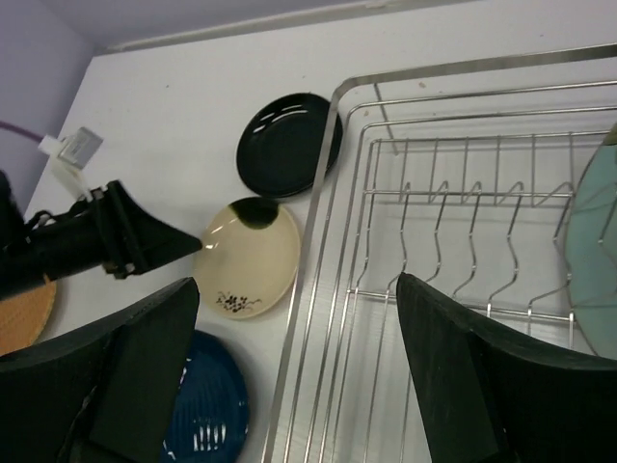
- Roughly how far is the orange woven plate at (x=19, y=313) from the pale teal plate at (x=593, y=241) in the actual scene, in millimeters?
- 773 mm
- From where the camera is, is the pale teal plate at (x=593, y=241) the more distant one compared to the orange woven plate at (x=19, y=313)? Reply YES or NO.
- NO
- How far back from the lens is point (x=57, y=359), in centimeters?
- 7.2 cm
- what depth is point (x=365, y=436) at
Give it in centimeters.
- 35.5 cm
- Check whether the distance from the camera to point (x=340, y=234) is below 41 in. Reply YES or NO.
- YES
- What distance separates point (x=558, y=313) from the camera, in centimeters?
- 32.4 cm
